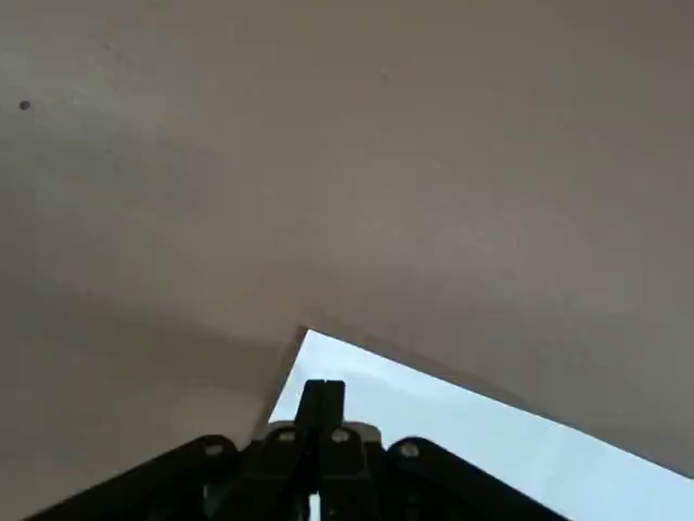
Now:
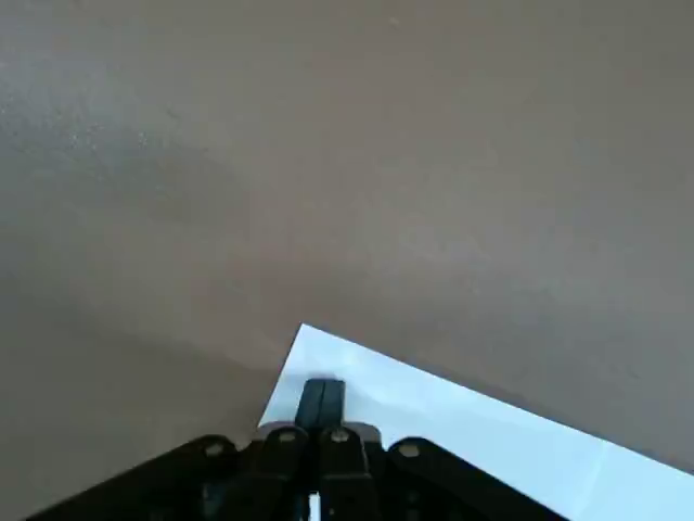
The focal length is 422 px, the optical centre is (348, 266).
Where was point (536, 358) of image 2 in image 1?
[509, 357]
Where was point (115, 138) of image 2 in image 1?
[149, 174]
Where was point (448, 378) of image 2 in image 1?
[434, 375]
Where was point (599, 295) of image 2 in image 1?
[564, 302]
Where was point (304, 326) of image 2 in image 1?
[310, 332]
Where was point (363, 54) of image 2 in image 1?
[360, 99]
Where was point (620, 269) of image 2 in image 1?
[583, 280]
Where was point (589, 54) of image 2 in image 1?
[555, 95]
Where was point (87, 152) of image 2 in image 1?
[125, 186]
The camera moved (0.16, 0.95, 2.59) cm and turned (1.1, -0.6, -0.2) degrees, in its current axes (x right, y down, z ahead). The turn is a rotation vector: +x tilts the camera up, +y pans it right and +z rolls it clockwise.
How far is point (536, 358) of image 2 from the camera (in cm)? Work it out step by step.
Match in image 1: (509, 357)
Lens distortion: small
With the camera's turn undone = (509, 357) rotated by (-1.1, 0.6, 0.2) degrees = (514, 366)
Parallax in x = 514 - 536 = -22 px
Pixels from centre = 514 - 348 = 166 px
Depth = (focal length × move right - pixels from centre × move ahead) / parallax = (422 × 0.16 - 166 × 2.59) / (-22) = (67.52 - 429.94) / (-22) = -362.42 / (-22) = 16.5 cm
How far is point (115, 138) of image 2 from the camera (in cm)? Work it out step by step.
Match in image 1: (149, 174)
Lens distortion: small
With the camera's turn undone = (149, 174) rotated by (-1.1, 0.6, 0.2) degrees = (155, 182)
Parallax in y = 182 - 138 = 44 px
Pixels from centre = 182 - 266 = -84 px
Depth = (focal length × move down - pixels from centre × move ahead) / parallax = (422 × 0.95 - (-84) × 2.59) / 44 = (400.9 - (-217.56)) / 44 = 618.46 / 44 = 14.1 cm
